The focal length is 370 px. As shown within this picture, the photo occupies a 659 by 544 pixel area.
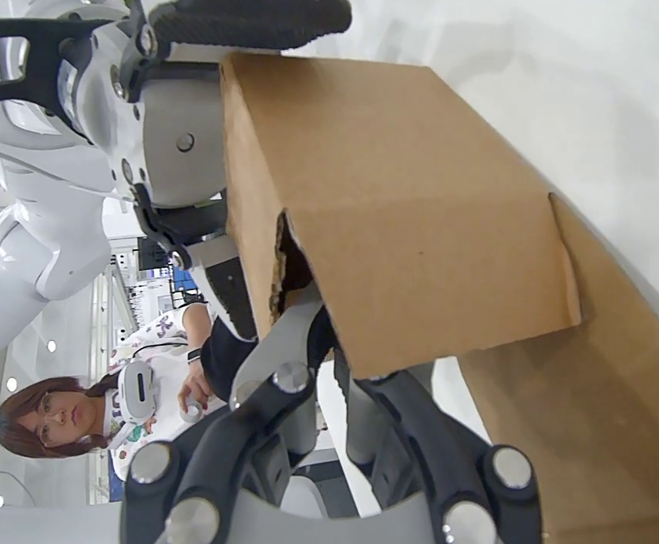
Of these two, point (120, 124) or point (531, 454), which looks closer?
point (531, 454)

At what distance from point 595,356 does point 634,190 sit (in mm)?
47

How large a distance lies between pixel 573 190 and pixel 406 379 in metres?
0.072

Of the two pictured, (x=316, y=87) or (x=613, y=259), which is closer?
(x=613, y=259)

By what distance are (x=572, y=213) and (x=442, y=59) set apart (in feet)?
0.269

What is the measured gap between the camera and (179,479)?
2.69 inches

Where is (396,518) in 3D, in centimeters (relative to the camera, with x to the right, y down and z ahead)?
(1.1, 4.3, 6.2)

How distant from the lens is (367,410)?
8.5 cm

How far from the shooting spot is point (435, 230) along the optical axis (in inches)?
3.67

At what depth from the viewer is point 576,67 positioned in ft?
0.304

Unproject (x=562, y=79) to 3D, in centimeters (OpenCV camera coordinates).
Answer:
(6.5, -5.4, 9.7)

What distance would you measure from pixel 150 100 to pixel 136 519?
131 mm

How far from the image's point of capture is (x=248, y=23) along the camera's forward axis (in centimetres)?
9.8

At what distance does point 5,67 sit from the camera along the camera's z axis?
0.164 m

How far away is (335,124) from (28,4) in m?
0.217

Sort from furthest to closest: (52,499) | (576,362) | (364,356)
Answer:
(52,499), (576,362), (364,356)

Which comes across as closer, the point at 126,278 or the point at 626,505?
the point at 626,505

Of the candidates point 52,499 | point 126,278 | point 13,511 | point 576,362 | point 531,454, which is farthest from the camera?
point 126,278

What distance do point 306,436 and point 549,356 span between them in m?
0.082

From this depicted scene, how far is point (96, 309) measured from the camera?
19.007ft

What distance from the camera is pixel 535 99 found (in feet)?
0.347

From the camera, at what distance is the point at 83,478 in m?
4.389

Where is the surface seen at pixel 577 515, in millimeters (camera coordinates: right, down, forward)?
(81, 80, 112)
